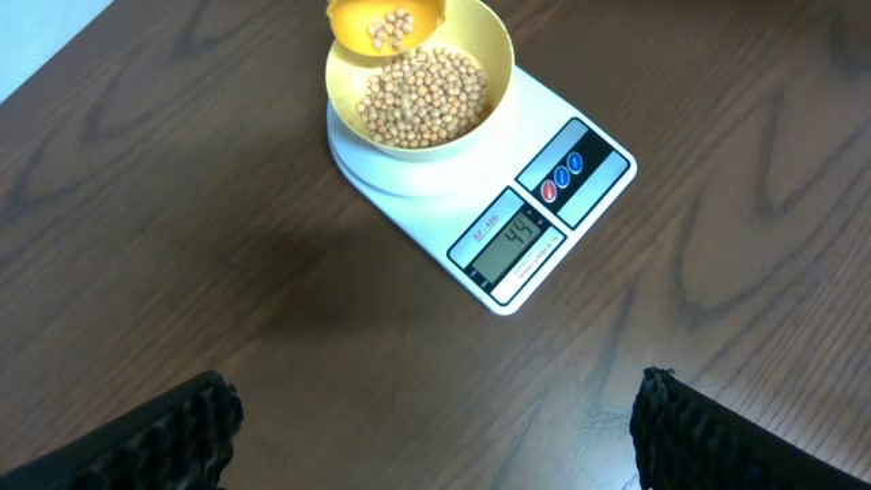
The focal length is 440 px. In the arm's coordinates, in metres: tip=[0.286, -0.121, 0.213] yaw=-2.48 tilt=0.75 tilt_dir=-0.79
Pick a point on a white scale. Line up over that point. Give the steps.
White scale: pixel (497, 206)
Spot straight below the gripper: (471, 385)
Offset right in the picture ≈ 0.020 m
Offset up in the picture ≈ 0.121 m
Picture right, in the arm's axes = (cos(yaw), sin(yaw)) = (cos(-2.48), sin(-2.48)) = (-0.789, -0.614)
Picture up, in the arm's axes = (-sin(yaw), cos(yaw)) = (0.614, -0.789)
Move = offset right · picture right + offset up · picture up = 0.020 · (-0.789, -0.614) + 0.121 · (0.614, -0.789) = (0.059, -0.108) m
Target = tip + move = (0.286, -0.121) + (0.059, -0.108) = (0.345, -0.229) m
Distance to move = √(0.059² + (-0.108)²) = 0.123 m
Lined up before the move (within 0.02 m)? 0.123 ≥ 0.02, so no
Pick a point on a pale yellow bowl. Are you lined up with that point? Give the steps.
Pale yellow bowl: pixel (472, 31)
Spot straight below the gripper: (471, 385)
Offset right in the picture ≈ 0.005 m
Offset up in the picture ≈ 0.233 m
Picture right, in the arm's axes = (cos(yaw), sin(yaw)) = (cos(-2.48), sin(-2.48)) = (-0.789, -0.614)
Picture up, in the arm's axes = (-sin(yaw), cos(yaw)) = (0.614, -0.789)
Move = offset right · picture right + offset up · picture up = 0.005 · (-0.789, -0.614) + 0.233 · (0.614, -0.789) = (0.139, -0.187) m
Target = tip + move = (0.286, -0.121) + (0.139, -0.187) = (0.425, -0.308) m
Distance to move = √(0.139² + (-0.187)²) = 0.233 m
Lined up (within 0.02 m)? 0.233 ≥ 0.02, so no
